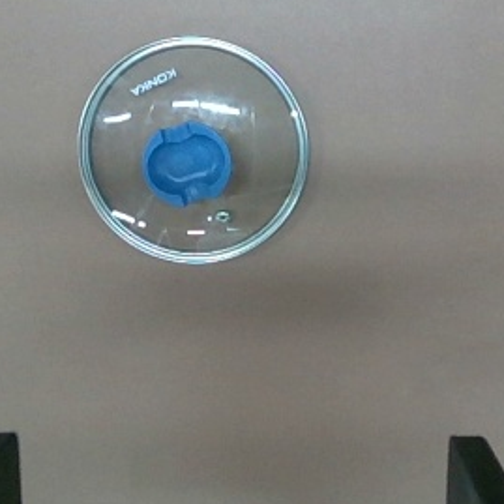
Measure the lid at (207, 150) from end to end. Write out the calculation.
Real span ≈ 17.2 cm
Opposite edges: (77, 150), (308, 150)
Apparent span = 308 - 77 = 231 px
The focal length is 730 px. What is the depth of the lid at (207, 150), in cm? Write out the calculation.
Distance from the camera = focal length * real span / apparent span = 730 * 17.2 / 231 = 54.4 cm
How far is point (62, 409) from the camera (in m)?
0.59
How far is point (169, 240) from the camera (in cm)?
55.9
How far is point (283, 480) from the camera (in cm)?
60.1
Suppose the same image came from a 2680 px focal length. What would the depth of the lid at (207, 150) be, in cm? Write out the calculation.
Distance from the camera = focal length * real span / apparent span = 2680 * 17.2 / 231 = 199.5 cm
